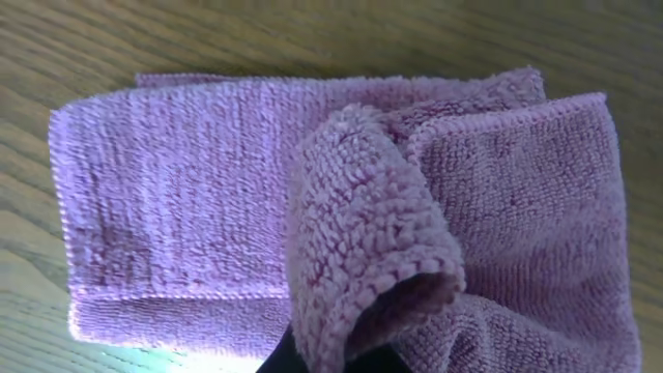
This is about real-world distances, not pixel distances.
Determine the distance from pixel (174,109) to pixel (37,130). Answer: Approx. 7.1 centimetres
Say the depth of pixel (37,130). Answer: Approx. 13.7 centimetres
From where the camera sits, does pixel (93,47) lie nearer than pixel (502,269)? Answer: No
How much extra distance from the camera does pixel (630,206) have compared with pixel (449,192)? Answer: Approx. 2.6 centimetres
please estimate depth for pixel (174,109) Answer: Approx. 11.5 centimetres
Can you tell how far pixel (81,169) is from the camera? Answer: Approx. 11.5 centimetres
